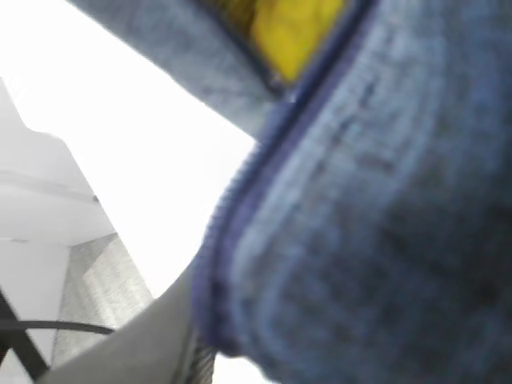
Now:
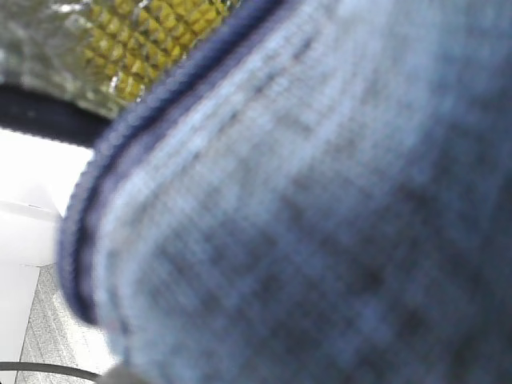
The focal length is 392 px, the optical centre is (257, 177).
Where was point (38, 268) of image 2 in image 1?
[69, 248]
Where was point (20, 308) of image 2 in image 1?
[53, 286]
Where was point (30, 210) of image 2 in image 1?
[59, 189]
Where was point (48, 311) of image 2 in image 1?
[80, 289]
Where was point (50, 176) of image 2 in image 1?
[75, 139]
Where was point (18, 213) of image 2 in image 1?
[48, 193]
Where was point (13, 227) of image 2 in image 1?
[43, 207]
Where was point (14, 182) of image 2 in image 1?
[42, 163]
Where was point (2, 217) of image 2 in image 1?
[33, 197]
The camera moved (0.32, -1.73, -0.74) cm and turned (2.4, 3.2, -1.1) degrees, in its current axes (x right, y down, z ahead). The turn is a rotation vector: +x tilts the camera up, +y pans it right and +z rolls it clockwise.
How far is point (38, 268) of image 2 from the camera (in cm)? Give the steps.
Match in image 1: (69, 248)
Lens distortion: small
Corrected for the turn = (69, 248) rotated by (-2.4, -3.2, 1.1) degrees = (38, 263)
Disparity in y = 263 - 268 = -5 px, too small to triangulate
Depth ≈ 134.7 cm
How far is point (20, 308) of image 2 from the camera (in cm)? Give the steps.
Match in image 1: (53, 286)
Lens distortion: small
Corrected for the turn = (53, 286) rotated by (-2.4, -3.2, 1.1) degrees = (19, 303)
Disparity in y = 303 - 308 = -5 px, too small to triangulate
Depth ≈ 128.0 cm
